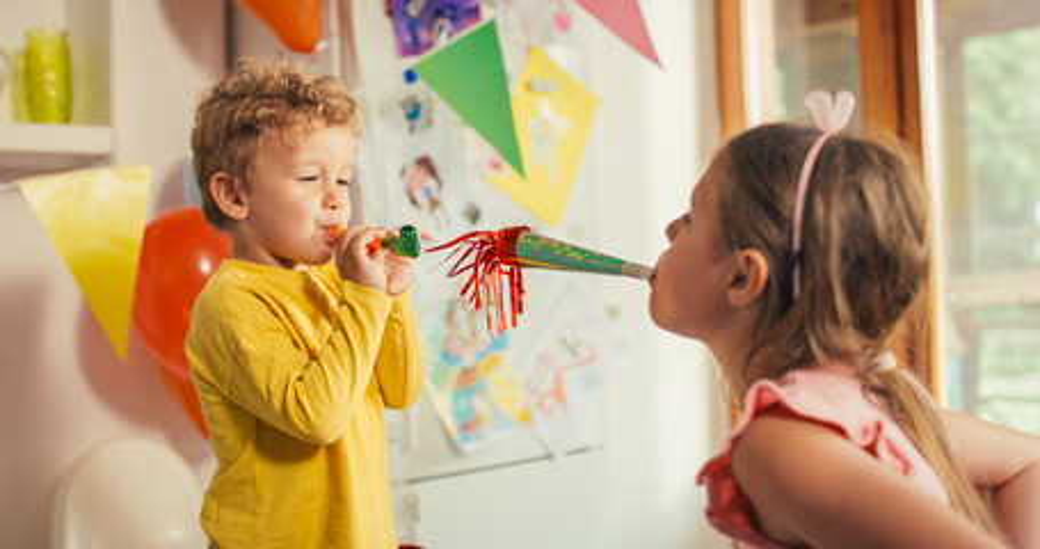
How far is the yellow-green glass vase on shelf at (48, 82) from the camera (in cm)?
193.0
